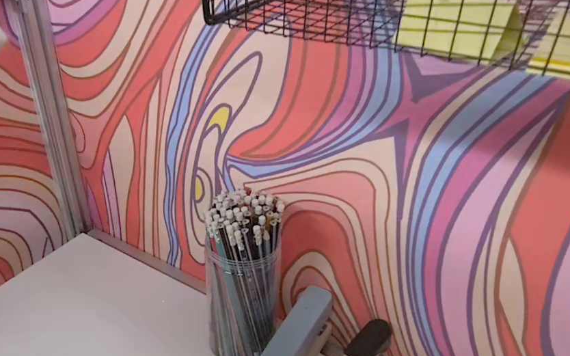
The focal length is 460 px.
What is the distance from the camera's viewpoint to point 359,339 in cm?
51.6

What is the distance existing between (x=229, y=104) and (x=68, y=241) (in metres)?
0.43

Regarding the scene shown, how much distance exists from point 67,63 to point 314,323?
1.648ft

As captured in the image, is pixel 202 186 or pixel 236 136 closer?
pixel 236 136

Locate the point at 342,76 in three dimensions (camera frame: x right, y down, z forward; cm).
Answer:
(5.1, -8.9, 49.2)

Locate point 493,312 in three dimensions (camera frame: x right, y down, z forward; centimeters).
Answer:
(20.7, 13.1, 49.3)

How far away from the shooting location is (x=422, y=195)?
0.49 metres

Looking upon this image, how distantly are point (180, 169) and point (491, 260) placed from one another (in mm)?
388

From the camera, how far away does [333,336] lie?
601mm

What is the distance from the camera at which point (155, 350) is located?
1.781ft

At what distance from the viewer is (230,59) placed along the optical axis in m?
0.54

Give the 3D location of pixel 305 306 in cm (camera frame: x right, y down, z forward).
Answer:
(2.1, 14.4, 54.2)

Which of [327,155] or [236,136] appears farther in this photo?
[236,136]

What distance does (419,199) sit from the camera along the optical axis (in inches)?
19.53

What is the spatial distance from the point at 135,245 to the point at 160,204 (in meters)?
0.11

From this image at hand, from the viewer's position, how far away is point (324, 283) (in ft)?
1.90

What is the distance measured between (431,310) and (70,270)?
0.51m

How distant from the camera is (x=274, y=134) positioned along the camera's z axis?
1.799ft

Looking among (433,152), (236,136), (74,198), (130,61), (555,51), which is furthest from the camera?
(74,198)

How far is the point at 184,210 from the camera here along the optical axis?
2.157ft

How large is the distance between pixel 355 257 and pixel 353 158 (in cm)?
11.0

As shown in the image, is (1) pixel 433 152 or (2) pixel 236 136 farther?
(2) pixel 236 136

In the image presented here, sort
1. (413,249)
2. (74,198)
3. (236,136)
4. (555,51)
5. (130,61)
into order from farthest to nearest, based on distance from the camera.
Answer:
(74,198) → (130,61) → (236,136) → (413,249) → (555,51)
